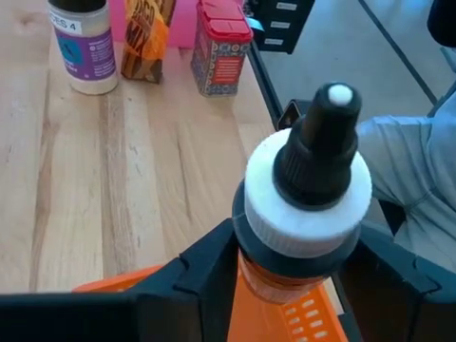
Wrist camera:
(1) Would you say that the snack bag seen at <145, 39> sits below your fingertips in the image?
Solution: No.
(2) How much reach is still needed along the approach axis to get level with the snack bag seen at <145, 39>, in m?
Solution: 0.23 m.
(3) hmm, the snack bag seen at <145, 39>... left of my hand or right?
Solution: Left.
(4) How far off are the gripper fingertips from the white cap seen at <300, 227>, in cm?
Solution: 4 cm.
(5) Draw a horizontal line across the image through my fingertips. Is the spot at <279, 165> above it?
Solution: Yes.
